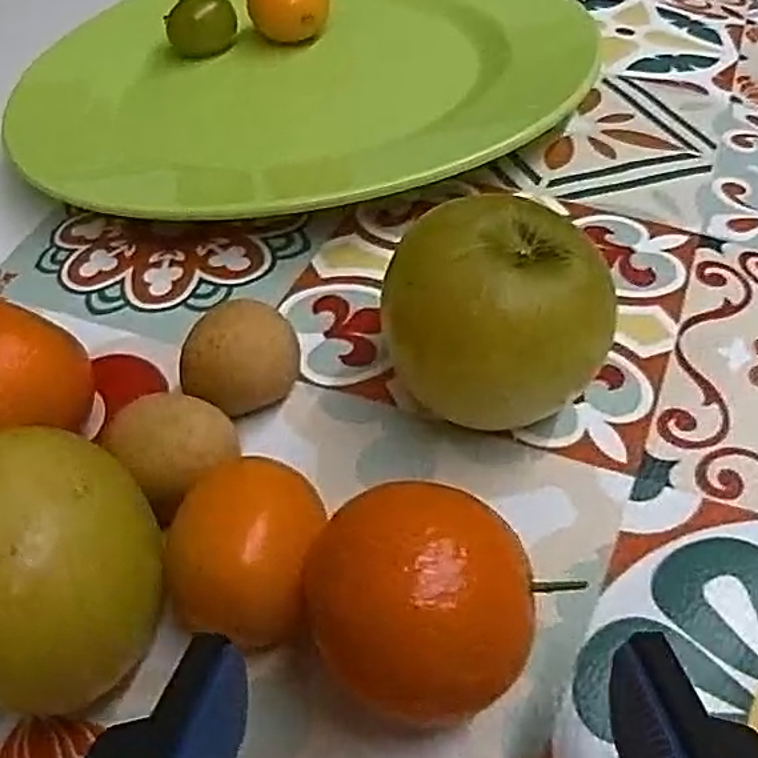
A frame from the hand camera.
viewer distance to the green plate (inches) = 11.2
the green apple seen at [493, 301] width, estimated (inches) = 1.8
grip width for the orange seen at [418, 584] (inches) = 1.4
